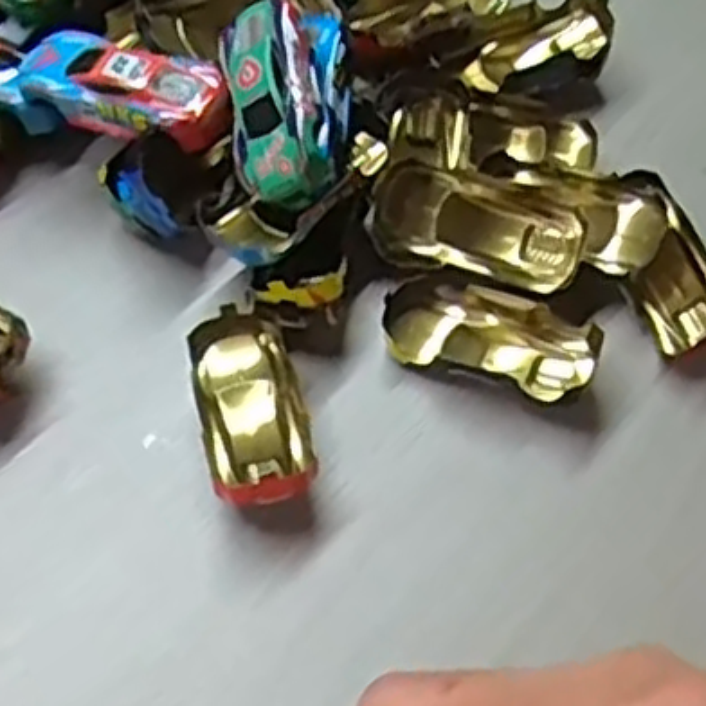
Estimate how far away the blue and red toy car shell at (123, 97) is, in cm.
33.9
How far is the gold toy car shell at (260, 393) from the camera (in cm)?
31.6
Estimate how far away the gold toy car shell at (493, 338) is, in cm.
33.8
